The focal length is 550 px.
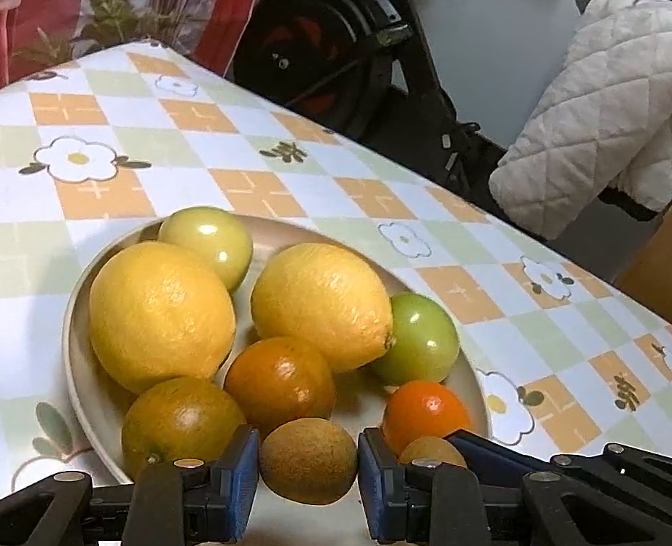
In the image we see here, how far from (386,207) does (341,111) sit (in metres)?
0.893

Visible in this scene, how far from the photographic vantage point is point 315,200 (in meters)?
0.395

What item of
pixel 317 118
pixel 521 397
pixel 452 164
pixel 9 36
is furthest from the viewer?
pixel 317 118

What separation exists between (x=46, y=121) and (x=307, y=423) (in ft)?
1.010

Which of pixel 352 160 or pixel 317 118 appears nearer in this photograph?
pixel 352 160

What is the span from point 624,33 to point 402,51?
52.2cm

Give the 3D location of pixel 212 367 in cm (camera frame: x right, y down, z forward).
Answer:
(-4.5, 3.4, 19.2)

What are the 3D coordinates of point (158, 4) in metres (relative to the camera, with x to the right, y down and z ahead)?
(-0.312, -0.491, 0.865)

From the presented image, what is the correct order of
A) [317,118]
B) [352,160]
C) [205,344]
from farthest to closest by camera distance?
[317,118] → [352,160] → [205,344]

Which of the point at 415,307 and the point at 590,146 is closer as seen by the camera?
the point at 415,307

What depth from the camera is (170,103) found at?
42.8 cm

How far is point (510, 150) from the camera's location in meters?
0.893

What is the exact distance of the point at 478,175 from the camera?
1.076 m

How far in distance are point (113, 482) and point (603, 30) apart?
3.153 feet

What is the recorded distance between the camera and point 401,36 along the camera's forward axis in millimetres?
1126

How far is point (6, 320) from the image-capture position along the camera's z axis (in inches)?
8.13

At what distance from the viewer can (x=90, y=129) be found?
1.139 feet

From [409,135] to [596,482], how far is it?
1098 millimetres

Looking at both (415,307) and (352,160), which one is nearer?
(415,307)

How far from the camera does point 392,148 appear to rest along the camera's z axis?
1.248 m

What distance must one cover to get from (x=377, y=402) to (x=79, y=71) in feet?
1.225

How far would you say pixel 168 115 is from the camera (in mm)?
408

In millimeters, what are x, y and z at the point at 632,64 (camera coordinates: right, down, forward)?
(472, -337, 729)
